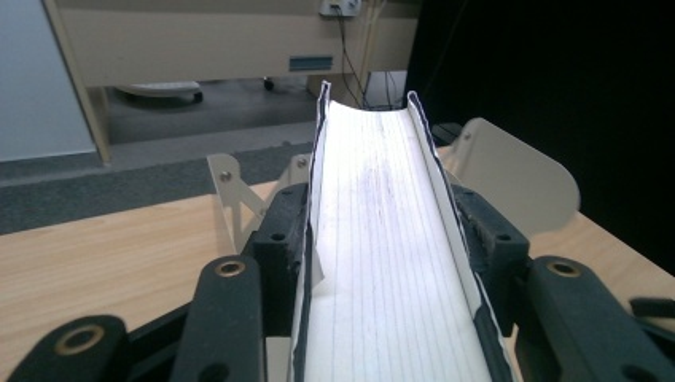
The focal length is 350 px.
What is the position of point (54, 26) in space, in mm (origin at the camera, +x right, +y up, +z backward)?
(-914, 533, -1108)

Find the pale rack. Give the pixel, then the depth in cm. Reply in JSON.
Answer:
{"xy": [516, 169], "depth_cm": 36.6}

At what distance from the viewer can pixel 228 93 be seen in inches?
81.75

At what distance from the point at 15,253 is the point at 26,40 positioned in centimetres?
113.6

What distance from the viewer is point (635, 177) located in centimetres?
103.3

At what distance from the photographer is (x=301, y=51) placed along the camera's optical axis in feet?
4.98

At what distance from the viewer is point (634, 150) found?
1.03 metres

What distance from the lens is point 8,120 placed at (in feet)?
4.01

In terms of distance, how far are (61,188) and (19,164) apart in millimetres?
193

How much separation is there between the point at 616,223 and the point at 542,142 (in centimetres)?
37.4

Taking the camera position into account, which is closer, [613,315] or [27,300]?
[613,315]

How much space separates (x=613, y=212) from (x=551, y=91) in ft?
1.53

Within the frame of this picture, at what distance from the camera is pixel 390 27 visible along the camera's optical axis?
1.61m

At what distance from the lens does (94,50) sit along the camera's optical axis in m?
1.20

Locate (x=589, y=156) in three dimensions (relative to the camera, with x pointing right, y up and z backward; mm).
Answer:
(847, 116, -1153)

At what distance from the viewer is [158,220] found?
429 mm

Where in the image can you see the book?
(382, 239)

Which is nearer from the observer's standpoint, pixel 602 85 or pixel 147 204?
pixel 602 85

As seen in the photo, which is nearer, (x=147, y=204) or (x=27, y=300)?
(x=27, y=300)
